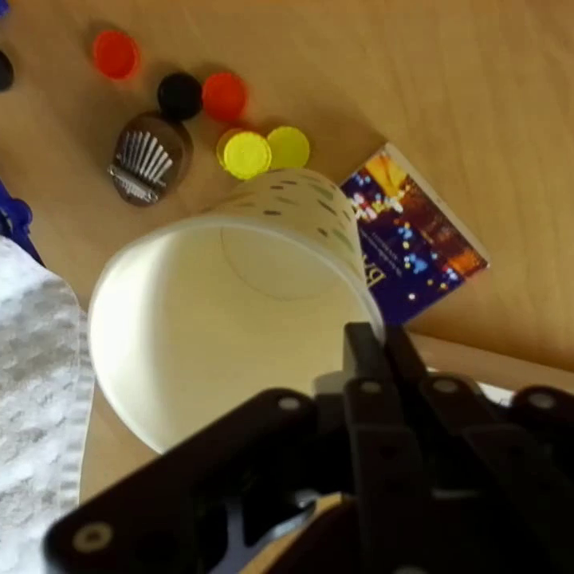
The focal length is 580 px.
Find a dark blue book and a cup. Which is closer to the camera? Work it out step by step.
Dark blue book: pixel (409, 243), depth ≈ 39.0 cm
Cup: pixel (221, 342), depth ≈ 22.1 cm
Compare the depths: 22.1 < 39.0
Closer to the camera: cup
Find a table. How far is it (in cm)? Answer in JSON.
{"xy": [556, 199], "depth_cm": 37.7}
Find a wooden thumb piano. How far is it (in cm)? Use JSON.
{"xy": [151, 160], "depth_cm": 41.2}
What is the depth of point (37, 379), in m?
0.34
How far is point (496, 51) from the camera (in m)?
0.35
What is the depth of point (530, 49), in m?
0.34
